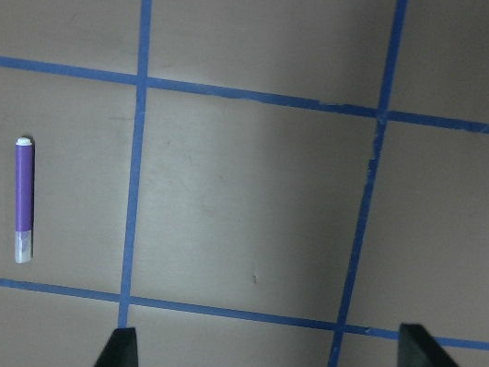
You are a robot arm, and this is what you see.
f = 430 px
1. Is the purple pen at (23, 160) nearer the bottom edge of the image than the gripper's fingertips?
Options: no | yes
no
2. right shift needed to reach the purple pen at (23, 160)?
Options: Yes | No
No
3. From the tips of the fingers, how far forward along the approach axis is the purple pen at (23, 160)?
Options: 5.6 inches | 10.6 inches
10.6 inches
